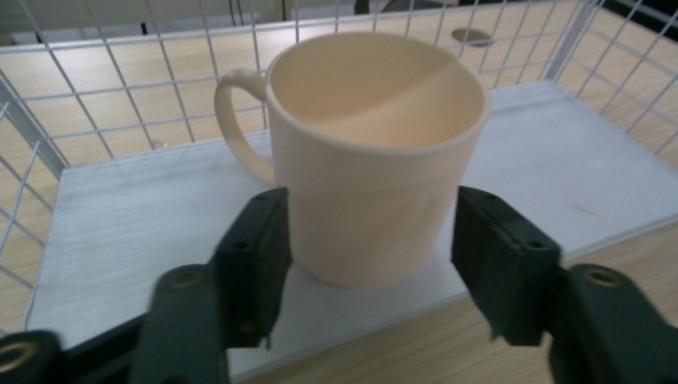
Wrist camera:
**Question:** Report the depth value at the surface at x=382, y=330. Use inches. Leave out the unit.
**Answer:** 6.8

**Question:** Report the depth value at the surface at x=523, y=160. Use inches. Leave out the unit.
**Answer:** 9.6

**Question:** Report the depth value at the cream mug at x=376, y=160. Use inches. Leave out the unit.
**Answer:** 3.5

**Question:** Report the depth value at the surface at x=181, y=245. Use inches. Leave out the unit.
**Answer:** 7.2

